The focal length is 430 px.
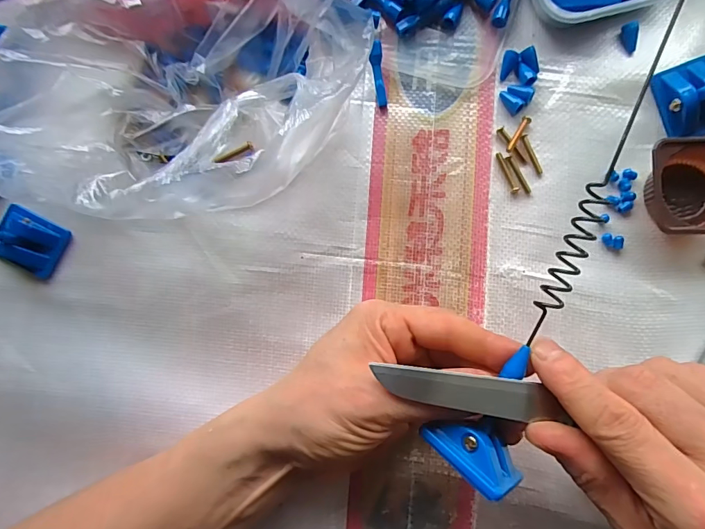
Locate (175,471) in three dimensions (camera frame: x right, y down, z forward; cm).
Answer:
(-8.8, 10.4, 22.0)

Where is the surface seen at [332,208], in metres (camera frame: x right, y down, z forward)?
(-0.012, -0.035, 0.272)

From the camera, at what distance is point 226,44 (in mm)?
245

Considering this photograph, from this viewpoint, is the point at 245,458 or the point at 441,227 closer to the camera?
the point at 245,458

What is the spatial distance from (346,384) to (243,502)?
0.088 metres

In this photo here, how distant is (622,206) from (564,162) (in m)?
0.043

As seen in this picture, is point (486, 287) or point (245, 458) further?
point (486, 287)

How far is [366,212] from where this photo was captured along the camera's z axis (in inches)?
10.63

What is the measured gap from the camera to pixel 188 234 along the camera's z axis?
280 millimetres

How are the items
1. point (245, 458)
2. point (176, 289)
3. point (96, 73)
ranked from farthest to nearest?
point (176, 289) > point (96, 73) > point (245, 458)

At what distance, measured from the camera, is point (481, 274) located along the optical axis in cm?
25.7

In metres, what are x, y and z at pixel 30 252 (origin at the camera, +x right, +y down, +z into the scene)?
(-0.204, -0.008, 0.285)

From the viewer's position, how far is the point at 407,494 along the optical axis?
253 millimetres

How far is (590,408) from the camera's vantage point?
16.4cm

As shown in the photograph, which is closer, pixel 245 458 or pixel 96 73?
pixel 245 458

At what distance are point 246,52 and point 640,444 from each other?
0.295 meters

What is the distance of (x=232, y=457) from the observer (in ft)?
0.697

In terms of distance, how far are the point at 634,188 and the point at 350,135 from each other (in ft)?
0.581

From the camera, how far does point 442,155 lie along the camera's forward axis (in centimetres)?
26.6

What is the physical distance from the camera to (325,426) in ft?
0.632

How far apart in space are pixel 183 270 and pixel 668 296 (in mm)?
297

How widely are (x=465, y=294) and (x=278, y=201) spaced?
0.131m

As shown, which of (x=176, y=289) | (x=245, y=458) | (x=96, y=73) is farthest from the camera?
(x=176, y=289)
